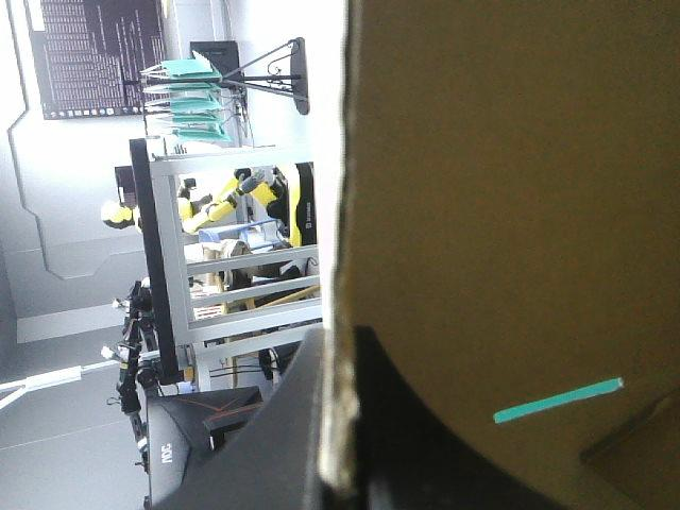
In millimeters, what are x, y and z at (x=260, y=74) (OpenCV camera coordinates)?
(-421, -870, 2976)

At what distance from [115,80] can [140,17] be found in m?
0.51

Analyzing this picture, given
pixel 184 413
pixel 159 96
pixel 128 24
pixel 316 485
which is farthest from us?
pixel 128 24

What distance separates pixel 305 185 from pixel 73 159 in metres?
2.45

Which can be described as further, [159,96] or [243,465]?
[159,96]

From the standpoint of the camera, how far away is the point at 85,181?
421.9cm

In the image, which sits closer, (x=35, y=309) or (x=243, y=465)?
(x=243, y=465)

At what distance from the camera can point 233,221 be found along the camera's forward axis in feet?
10.56

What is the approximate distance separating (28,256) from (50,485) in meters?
1.96

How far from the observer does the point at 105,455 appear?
10.736 feet

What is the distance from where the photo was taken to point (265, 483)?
63 mm

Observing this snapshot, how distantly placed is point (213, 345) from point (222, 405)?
20.0 centimetres

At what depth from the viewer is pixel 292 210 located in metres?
2.70

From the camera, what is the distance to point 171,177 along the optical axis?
1474 mm

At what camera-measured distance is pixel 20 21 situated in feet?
12.31

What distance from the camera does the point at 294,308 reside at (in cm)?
167.0

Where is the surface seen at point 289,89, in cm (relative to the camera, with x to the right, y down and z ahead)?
(-23.8, -72.3, 273.3)

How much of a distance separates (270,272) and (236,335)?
1049 millimetres

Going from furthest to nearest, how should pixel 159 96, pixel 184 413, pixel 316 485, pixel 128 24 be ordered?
pixel 128 24, pixel 159 96, pixel 184 413, pixel 316 485

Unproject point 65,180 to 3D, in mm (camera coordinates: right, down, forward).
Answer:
(-2132, -385, 4186)

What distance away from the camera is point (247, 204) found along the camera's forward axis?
3203mm

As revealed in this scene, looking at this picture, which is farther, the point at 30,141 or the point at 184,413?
the point at 30,141

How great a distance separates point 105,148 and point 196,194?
1.63m
